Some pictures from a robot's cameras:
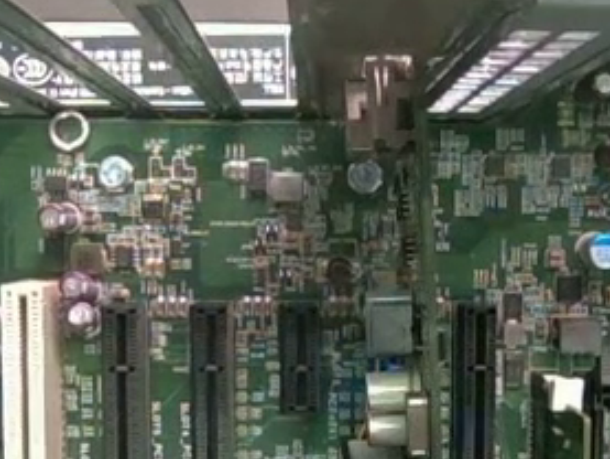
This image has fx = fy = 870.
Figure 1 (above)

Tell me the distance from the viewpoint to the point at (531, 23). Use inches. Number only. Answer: 4.2
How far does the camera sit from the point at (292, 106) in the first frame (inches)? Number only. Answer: 8.0
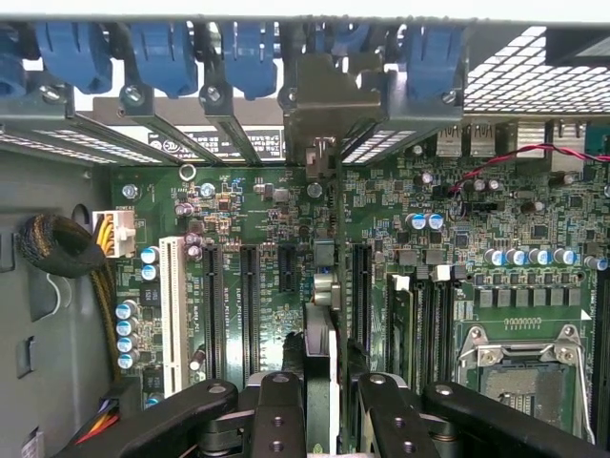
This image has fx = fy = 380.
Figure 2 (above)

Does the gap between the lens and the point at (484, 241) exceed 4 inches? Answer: Yep
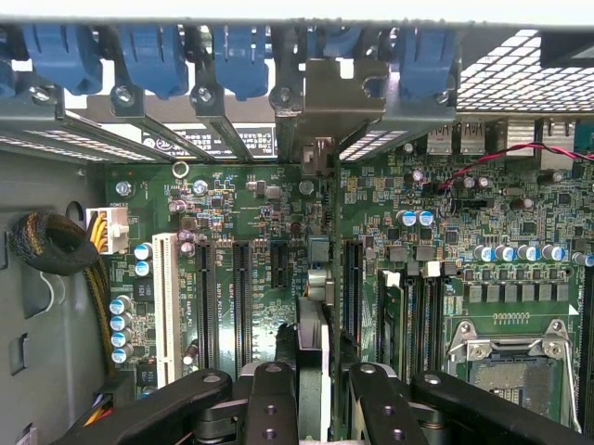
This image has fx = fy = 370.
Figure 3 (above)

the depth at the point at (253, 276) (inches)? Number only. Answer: 8.1
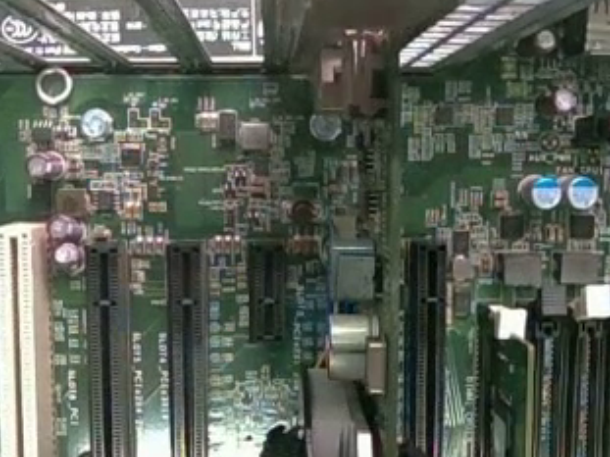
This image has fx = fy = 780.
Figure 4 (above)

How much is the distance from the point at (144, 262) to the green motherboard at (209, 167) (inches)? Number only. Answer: 1.2
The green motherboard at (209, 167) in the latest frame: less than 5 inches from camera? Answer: Nope
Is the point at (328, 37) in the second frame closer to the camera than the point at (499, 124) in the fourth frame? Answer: Yep
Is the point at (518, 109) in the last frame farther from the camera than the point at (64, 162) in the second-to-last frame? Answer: Yep
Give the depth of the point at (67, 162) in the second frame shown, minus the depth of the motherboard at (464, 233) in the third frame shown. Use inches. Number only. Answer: -1.5
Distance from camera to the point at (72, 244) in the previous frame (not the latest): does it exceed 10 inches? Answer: Nope
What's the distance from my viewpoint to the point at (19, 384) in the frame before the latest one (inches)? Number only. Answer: 5.7
